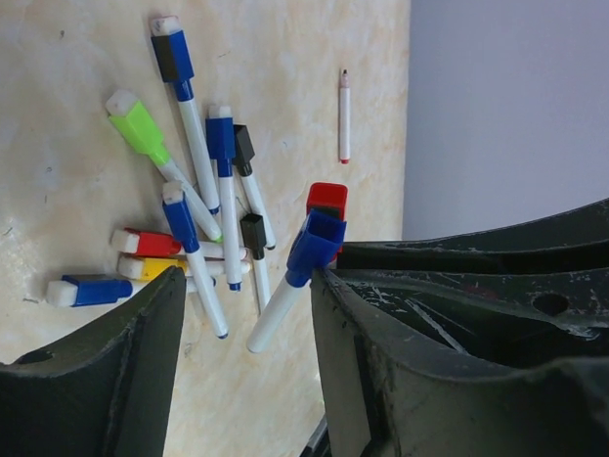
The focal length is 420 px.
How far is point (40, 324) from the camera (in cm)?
18.4
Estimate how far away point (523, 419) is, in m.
0.04
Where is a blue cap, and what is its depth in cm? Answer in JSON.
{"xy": [314, 247], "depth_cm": 14.1}
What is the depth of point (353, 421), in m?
0.09
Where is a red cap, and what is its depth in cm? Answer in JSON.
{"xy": [326, 197], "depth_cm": 14.6}
